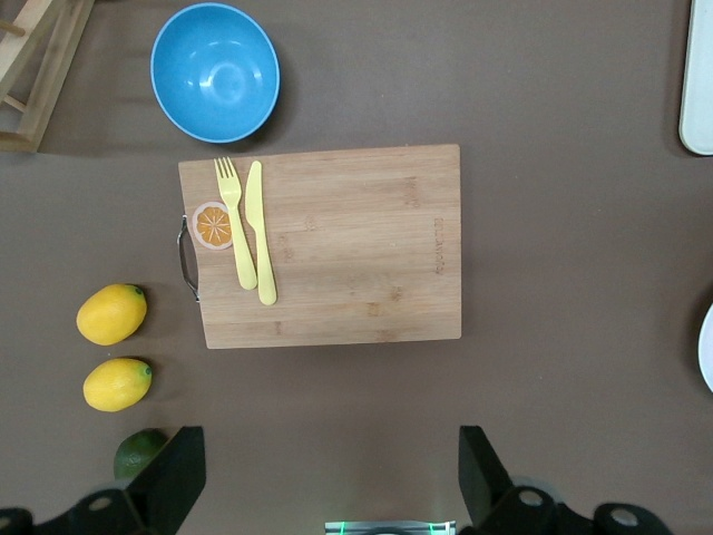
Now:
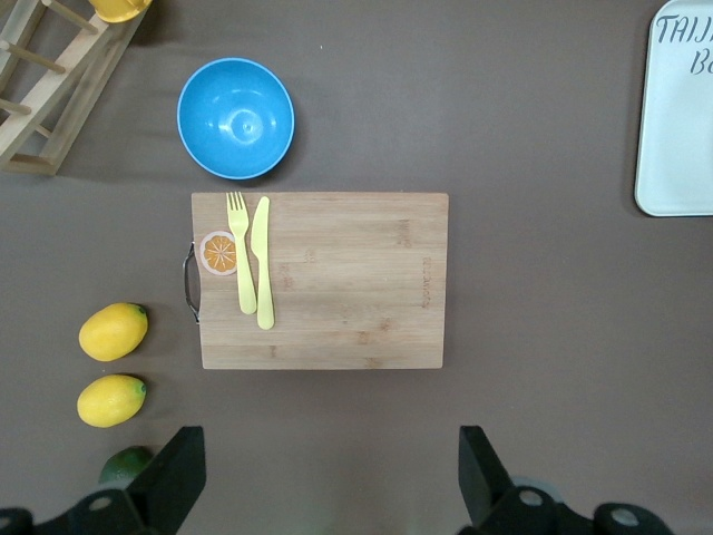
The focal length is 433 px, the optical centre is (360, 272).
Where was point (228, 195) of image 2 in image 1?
[217, 162]
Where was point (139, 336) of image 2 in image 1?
[139, 317]
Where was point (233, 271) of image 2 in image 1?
[229, 244]
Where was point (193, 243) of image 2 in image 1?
[185, 217]
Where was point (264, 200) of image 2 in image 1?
[256, 164]
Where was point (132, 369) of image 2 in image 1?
[135, 352]
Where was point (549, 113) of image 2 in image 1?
[575, 41]
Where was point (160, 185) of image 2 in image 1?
[146, 156]
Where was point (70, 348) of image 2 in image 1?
[70, 333]
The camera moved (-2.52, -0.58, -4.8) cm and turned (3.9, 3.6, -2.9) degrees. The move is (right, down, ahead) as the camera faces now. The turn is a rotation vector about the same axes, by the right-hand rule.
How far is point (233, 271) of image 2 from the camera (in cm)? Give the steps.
In image 1: (229, 244)
Lens distortion: small
Without the rotation = (229, 244) rotated by (-3.9, -3.6, 2.9) degrees = (200, 266)
Parallax in x = 200 − 233 = -33 px
Pixels from centre = 200 − 360 = -160 px
Depth = (focal length × move right − pixels from centre × move ahead) / parallax = (433 × (-2.52) − (-160) × (-4.8)) / (-33) = (-1091.16 − 768) / (-33) = -1859.16 / (-33) = 56.3 cm
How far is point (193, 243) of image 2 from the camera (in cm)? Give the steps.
In image 1: (185, 217)
Lens distortion: small
Without the rotation = (185, 217) rotated by (-3.9, -3.6, 2.9) degrees = (156, 236)
Parallax in x = 156 − 193 = -37 px
Pixels from centre = 156 − 360 = -204 px
Depth = (focal length × move right − pixels from centre × move ahead) / parallax = (433 × (-2.52) − (-204) × (-4.8)) / (-37) = (-1091.16 − 979.2) / (-37) = -2070.36 / (-37) = 56.0 cm
